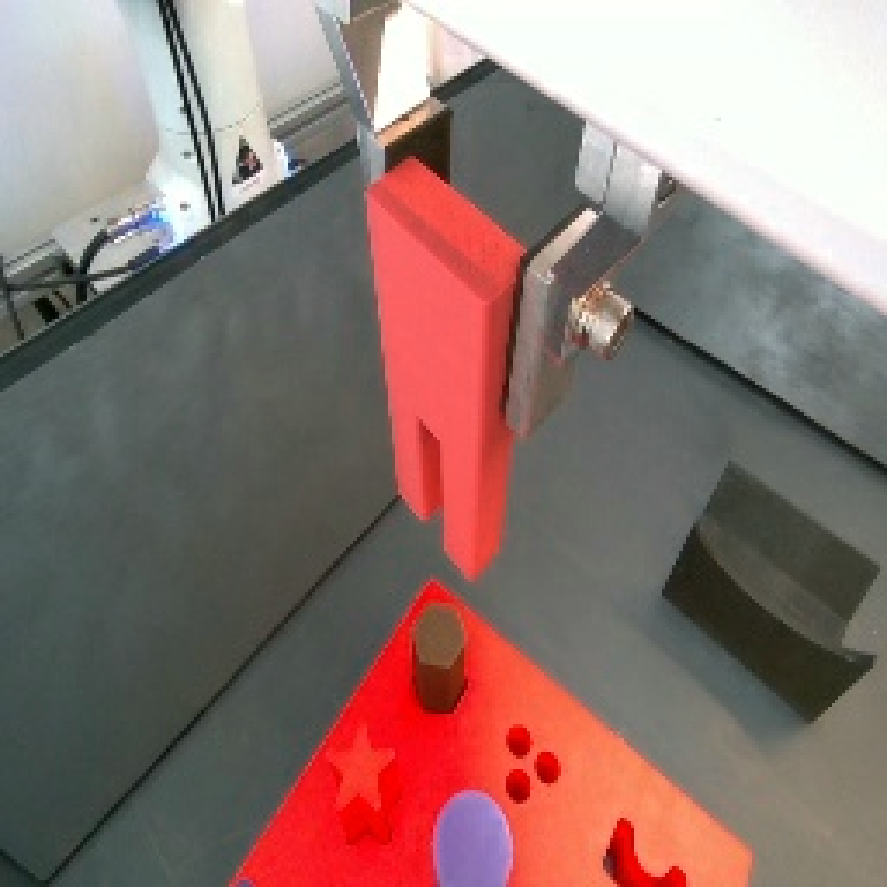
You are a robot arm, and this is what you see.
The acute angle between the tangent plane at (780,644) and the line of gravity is 1°.
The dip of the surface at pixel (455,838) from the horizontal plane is 2°.
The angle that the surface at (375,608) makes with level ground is 0°.
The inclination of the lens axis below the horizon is 49°.
